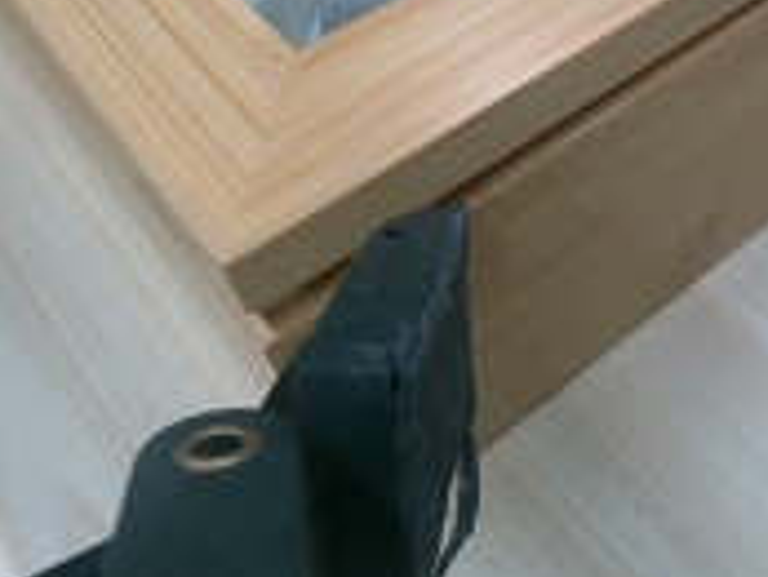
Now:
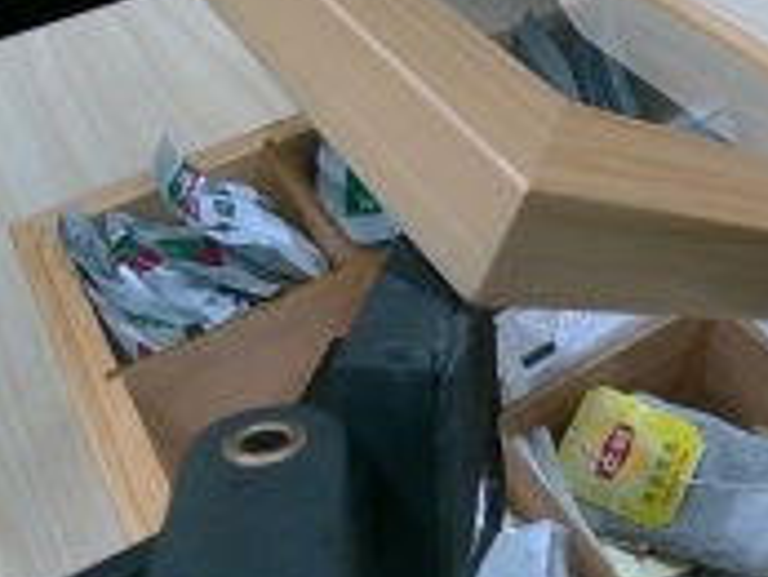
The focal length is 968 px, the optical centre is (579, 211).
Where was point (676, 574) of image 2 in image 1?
out of view
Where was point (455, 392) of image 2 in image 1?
on the gripper
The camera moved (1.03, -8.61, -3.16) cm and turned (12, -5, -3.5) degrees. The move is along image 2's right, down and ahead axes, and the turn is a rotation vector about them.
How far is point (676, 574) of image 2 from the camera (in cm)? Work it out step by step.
Same point in image 1: out of view, so can't triangulate
Estimated depth ≈ 22.5 cm
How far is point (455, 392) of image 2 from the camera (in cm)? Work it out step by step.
Same point in image 1: it moves with the camera, so can't triangulate
Estimated depth ≈ 7.2 cm
